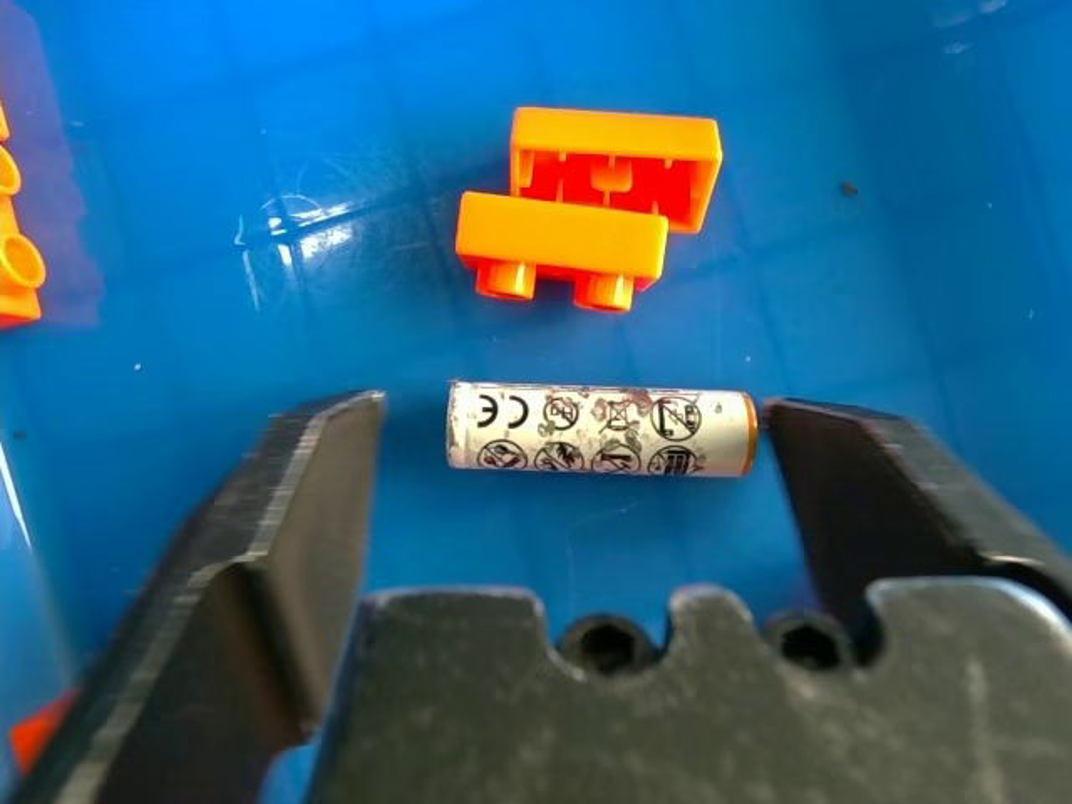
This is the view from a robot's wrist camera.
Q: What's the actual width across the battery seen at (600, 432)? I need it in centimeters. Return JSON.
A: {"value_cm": 1.3}
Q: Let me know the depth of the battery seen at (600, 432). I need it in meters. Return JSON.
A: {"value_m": 0.100}
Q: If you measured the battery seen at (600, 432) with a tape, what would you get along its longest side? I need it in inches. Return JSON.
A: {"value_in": 1.9}
